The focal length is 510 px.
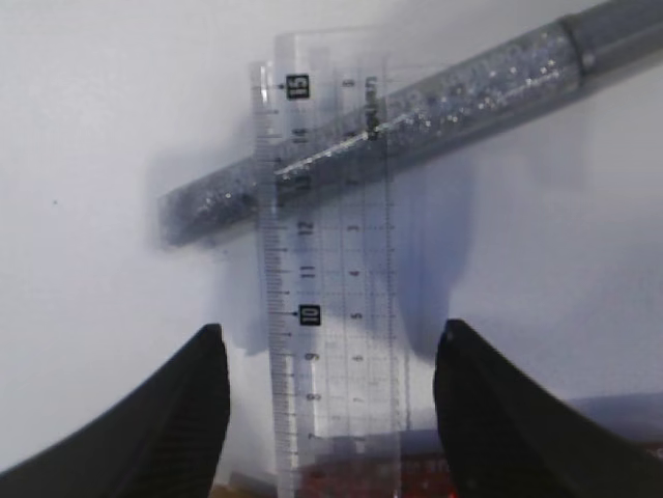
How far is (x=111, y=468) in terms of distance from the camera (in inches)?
2.56

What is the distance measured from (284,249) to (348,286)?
0.65 inches

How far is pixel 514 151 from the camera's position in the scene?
0.372 ft

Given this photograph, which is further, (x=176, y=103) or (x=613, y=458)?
(x=176, y=103)

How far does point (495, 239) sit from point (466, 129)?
0.03 meters

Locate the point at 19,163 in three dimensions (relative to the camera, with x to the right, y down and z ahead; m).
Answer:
(-0.083, -0.018, 0.136)

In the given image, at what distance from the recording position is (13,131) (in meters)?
0.13

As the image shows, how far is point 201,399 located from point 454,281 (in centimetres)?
6.2

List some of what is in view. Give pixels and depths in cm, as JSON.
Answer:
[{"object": "ruler", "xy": [326, 270], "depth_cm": 11.2}, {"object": "silver glitter glue pen", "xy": [435, 104], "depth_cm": 10.4}]

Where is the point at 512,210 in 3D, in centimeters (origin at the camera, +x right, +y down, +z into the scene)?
(4.0, -0.4, 11.6)

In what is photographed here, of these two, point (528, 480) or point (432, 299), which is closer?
point (528, 480)

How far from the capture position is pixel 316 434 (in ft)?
0.41

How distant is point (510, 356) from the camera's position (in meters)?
0.12

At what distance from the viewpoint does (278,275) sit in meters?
0.12

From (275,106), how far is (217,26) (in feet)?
0.09

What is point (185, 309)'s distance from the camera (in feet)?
0.44

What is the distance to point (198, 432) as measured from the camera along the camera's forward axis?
0.10m
